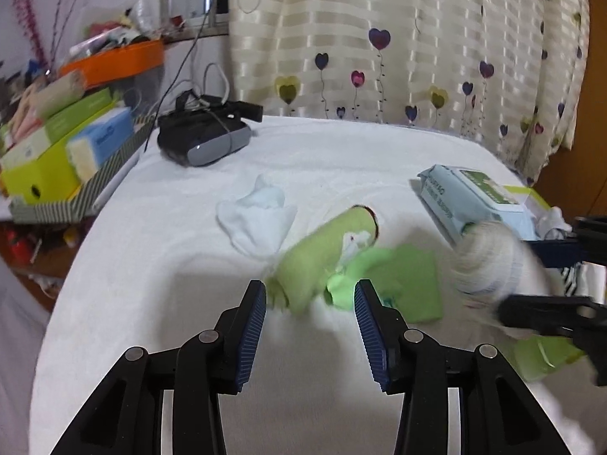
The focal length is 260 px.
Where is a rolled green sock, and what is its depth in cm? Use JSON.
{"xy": [322, 258], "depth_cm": 18.0}
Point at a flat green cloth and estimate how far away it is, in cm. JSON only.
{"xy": [409, 282], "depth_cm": 21.9}
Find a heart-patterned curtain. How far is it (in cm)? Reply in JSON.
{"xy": [393, 39], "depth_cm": 54.5}
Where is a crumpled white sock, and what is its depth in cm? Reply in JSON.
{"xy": [259, 220], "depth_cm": 21.9}
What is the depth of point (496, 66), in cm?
59.5
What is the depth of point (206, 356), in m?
0.066
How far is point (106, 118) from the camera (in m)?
0.319
